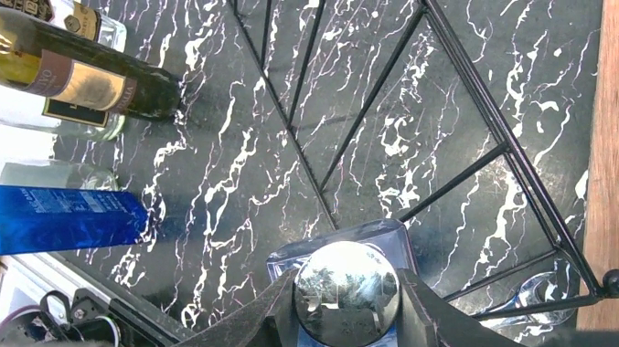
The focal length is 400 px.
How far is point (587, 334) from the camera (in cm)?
3.4
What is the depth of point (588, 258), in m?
0.339
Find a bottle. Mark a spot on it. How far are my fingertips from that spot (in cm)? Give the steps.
Where the fingertips would meet: at (349, 274), depth ≈ 14.9 cm
Bottle: at (32, 57), depth ≈ 37.2 cm
Ahead = object depth - fingertip depth = 37.2 - 14.9 = 22.3 cm
Right of the fingertips ≈ -30.4 cm
Down from the fingertips ≈ -17.7 cm
Total distance = sqrt(ahead^2 + right^2 + down^2) = sqrt(22.3^2 + (-30.4)^2 + (-17.7)^2) = 41.7 cm
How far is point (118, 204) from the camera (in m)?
0.541
